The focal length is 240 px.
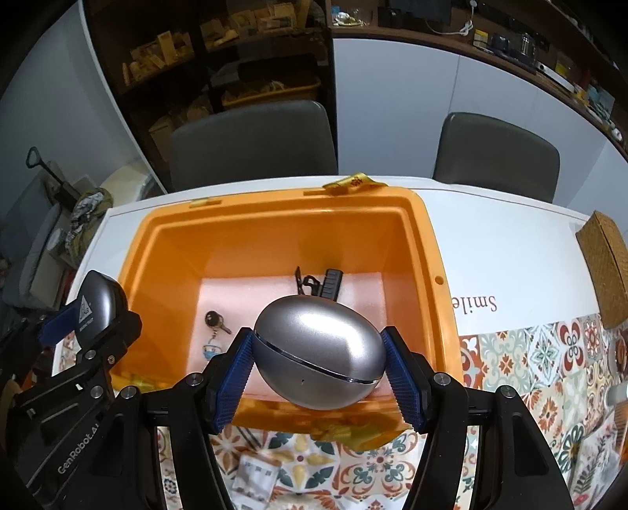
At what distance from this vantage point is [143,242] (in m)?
0.212

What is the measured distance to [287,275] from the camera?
12.50 inches

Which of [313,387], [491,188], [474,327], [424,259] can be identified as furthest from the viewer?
[491,188]

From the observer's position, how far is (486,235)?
345 millimetres

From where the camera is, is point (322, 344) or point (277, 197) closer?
point (322, 344)

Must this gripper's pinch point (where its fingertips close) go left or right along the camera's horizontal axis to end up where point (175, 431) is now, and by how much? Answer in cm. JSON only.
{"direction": "left", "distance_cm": 4.1}

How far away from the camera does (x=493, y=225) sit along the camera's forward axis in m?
0.355

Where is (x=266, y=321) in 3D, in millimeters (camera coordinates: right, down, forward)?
(-23, 22, 104)

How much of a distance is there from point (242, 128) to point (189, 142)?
127 mm

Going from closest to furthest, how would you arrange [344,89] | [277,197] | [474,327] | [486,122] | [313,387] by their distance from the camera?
[313,387], [277,197], [474,327], [486,122], [344,89]

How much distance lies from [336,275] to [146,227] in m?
0.226

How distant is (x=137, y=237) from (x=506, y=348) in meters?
0.488

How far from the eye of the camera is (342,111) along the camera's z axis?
2.113ft

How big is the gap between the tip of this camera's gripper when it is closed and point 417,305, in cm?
8.7

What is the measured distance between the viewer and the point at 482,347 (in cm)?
26.0

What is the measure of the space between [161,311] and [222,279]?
0.110 meters

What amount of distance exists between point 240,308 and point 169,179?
107.2 cm

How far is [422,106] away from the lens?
60.6 centimetres

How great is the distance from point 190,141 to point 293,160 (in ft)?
0.786

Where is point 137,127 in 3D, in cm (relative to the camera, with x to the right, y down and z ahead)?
(-77.3, -61.4, 68.6)

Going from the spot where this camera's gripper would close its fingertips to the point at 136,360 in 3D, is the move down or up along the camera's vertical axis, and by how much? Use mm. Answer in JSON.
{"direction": "down", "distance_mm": 53}

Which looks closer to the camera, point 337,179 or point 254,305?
point 254,305

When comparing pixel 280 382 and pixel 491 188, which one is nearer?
pixel 280 382

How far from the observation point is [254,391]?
0.255 m

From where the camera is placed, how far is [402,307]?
0.216 m

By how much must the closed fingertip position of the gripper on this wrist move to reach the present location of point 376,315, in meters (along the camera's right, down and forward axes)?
(0.070, 0.018, 0.155)

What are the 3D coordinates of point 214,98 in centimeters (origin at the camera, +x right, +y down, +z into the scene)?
(-37.7, -62.9, 66.2)
